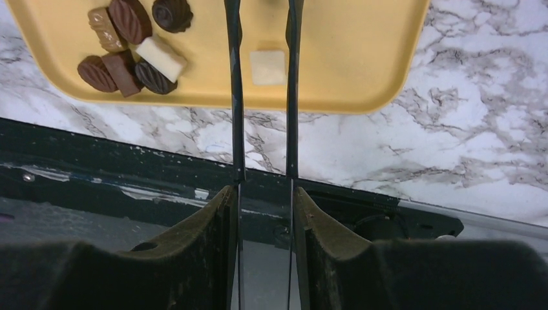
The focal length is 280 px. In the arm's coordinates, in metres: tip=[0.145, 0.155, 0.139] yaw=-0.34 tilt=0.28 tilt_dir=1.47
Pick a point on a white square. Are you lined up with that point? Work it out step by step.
White square: at (267, 59)
Going straight down, the gripper lands at: (279, 98)
Error right in the image: about -0.007 m
Error up in the image: about 0.039 m
Image right, in the arm's axes = (cos(yaw), sin(yaw)) = (cos(-0.34), sin(-0.34)) = (0.943, -0.333)
Image up, in the arm's axes = (-sin(yaw), cos(yaw)) = (0.333, 0.943)
Move = error right * image right + error up * image up = -0.007 * (0.943, -0.333) + 0.039 * (0.333, 0.943) = (0.006, 0.039) m
Goal = tip + move = (0.145, 0.155) + (0.006, 0.039) = (0.151, 0.194) m
Length of the move = sqrt(0.006^2 + 0.039^2) = 0.039 m
Lined up (within 0.02 m)? 0.039 >= 0.02, so no
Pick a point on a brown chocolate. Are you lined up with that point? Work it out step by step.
Brown chocolate: at (119, 61)
Going straight down, the gripper lands at: (279, 98)
Error right in the image: about -0.126 m
Error up in the image: about 0.038 m
Image right, in the arm's axes = (cos(yaw), sin(yaw)) = (cos(-0.34), sin(-0.34)) = (0.943, -0.333)
Image up, in the arm's axes = (-sin(yaw), cos(yaw)) = (0.333, 0.943)
Move = error right * image right + error up * image up = -0.126 * (0.943, -0.333) + 0.038 * (0.333, 0.943) = (-0.106, 0.078) m
Goal = tip + move = (0.145, 0.155) + (-0.106, 0.078) = (0.039, 0.233) m
Length of the move = sqrt((-0.106)^2 + 0.078^2) = 0.132 m
Lined up (within 0.02 m)? 0.132 >= 0.02, so no
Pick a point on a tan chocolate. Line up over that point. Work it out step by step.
Tan chocolate: at (113, 42)
Going straight down, the gripper lands at: (279, 98)
Error right in the image: about -0.126 m
Error up in the image: about 0.053 m
Image right, in the arm's axes = (cos(yaw), sin(yaw)) = (cos(-0.34), sin(-0.34)) = (0.943, -0.333)
Image up, in the arm's axes = (-sin(yaw), cos(yaw)) = (0.333, 0.943)
Move = error right * image right + error up * image up = -0.126 * (0.943, -0.333) + 0.053 * (0.333, 0.943) = (-0.101, 0.092) m
Goal = tip + move = (0.145, 0.155) + (-0.101, 0.092) = (0.044, 0.247) m
Length of the move = sqrt((-0.101)^2 + 0.092^2) = 0.137 m
Lined up before the move (within 0.02 m)? 0.137 >= 0.02, so no
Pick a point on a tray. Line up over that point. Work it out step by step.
Tray: at (360, 32)
Going straight down, the gripper lands at: (279, 98)
Error right in the image: about 0.063 m
Error up in the image: about 0.056 m
Image right, in the arm's axes = (cos(yaw), sin(yaw)) = (cos(-0.34), sin(-0.34)) = (0.943, -0.333)
Image up, in the arm's axes = (-sin(yaw), cos(yaw)) = (0.333, 0.943)
Move = error right * image right + error up * image up = 0.063 * (0.943, -0.333) + 0.056 * (0.333, 0.943) = (0.078, 0.032) m
Goal = tip + move = (0.145, 0.155) + (0.078, 0.032) = (0.223, 0.187) m
Length of the move = sqrt(0.078^2 + 0.032^2) = 0.084 m
Lined up before the move (within 0.02 m)? 0.084 >= 0.02, so no
